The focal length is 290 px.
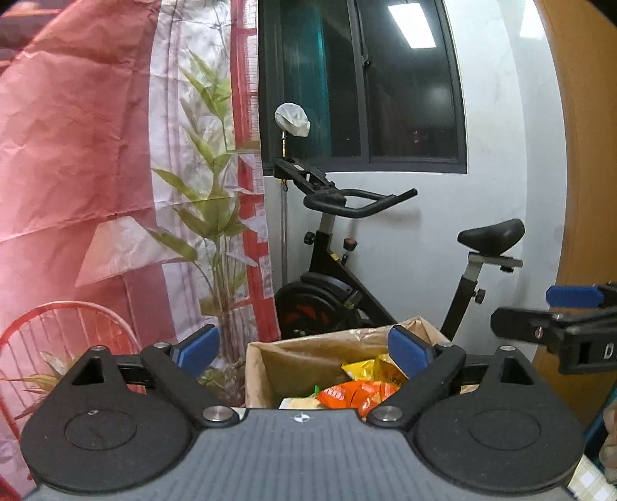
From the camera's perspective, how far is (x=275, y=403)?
453 mm

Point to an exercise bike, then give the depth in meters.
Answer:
(347, 278), 1.098 meters

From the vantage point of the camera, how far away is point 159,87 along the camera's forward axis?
525 millimetres

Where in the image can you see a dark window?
[366, 85]

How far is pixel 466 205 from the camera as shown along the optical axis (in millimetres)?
1023

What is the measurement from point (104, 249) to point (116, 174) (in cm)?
15.8

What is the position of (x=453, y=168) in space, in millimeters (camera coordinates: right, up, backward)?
(643, 393, -1060)

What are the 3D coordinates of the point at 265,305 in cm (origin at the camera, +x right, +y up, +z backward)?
(-12.0, -14.6, -94.2)

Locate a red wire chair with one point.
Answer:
(58, 332)

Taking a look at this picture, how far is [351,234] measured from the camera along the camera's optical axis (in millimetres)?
1339

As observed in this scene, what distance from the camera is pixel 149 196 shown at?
0.567m

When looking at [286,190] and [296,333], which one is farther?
[286,190]

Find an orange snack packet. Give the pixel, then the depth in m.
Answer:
(351,393), 0.347 m

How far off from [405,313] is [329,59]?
56.01 inches

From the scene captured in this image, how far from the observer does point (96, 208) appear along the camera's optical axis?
0.462m

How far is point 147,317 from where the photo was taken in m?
0.597

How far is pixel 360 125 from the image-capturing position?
1.287 meters

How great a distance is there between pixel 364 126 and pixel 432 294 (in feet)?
2.812

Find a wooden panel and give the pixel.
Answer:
(586,154)

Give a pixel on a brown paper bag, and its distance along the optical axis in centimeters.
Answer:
[293, 355], 45.2 centimeters

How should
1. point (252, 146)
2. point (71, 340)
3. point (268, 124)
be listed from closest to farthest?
1. point (71, 340)
2. point (252, 146)
3. point (268, 124)

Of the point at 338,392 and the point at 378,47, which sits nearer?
the point at 338,392

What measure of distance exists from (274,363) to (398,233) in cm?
94.1
